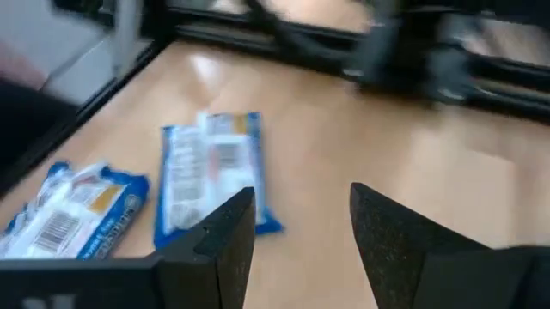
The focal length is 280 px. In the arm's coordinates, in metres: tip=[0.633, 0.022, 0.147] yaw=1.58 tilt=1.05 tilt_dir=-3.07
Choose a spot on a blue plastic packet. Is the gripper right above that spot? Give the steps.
Blue plastic packet: pixel (70, 224)
Going straight down, the gripper lands at: (307, 291)
Gap right in the image ≈ -0.198 m
Gap up in the image ≈ 0.047 m
Image right, in the arm's axes = (cos(yaw), sin(yaw)) = (cos(1.58), sin(1.58)) = (-0.009, 1.000)
Image up, in the arm's axes = (-sin(yaw), cos(yaw)) = (-1.000, -0.009)
Move = gap right × image right + gap up × image up = -0.198 × (-0.009, 1.000) + 0.047 × (-1.000, -0.009) = (-0.045, -0.198) m
Goal = tip + move = (0.633, 0.022) + (-0.045, -0.198) = (0.588, -0.176) m
Distance to move = √((-0.045)² + (-0.198)²) = 0.203 m
Lined up (within 0.02 m)? 0.203 ≥ 0.02, so no
